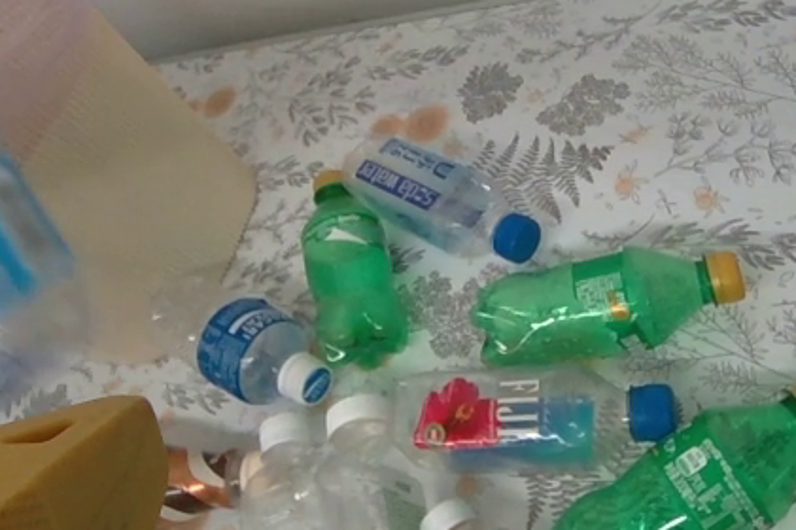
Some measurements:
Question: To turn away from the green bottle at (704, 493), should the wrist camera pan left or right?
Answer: left

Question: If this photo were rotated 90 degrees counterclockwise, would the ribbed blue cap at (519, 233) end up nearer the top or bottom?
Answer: top

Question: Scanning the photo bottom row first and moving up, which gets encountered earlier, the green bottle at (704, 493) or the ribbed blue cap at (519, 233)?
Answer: the green bottle

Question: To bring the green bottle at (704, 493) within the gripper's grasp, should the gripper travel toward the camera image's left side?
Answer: no

